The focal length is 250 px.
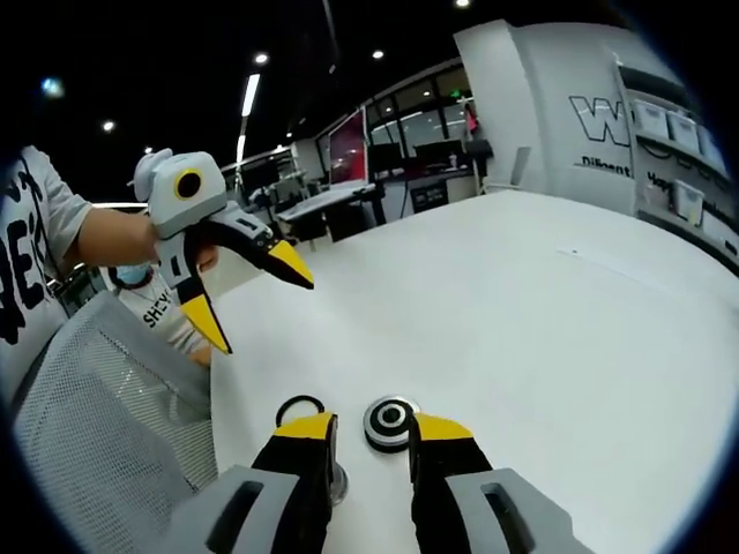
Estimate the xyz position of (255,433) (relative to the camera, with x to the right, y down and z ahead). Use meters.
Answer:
(-0.103, 0.123, 0.172)

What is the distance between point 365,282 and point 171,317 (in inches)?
28.96

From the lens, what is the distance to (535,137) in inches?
51.93

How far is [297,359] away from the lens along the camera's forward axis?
0.252 metres

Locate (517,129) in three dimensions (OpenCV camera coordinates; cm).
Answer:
(119.9, -135.7, 141.0)

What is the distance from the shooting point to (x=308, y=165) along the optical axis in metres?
4.041

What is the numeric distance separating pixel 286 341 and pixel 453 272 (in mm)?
251

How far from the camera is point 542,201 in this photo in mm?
667

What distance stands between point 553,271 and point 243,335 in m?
0.466

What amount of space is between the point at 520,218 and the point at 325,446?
2.121ft

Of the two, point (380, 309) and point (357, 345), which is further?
point (380, 309)

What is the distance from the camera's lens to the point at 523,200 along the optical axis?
703mm

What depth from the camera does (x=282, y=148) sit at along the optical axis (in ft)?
12.500

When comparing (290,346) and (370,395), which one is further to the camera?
(290,346)

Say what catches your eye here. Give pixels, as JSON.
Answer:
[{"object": "loose black rubber ring", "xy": [300, 407]}]

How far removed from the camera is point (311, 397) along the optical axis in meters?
0.201

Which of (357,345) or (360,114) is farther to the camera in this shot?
(360,114)

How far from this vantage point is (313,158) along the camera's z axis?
402.8 centimetres
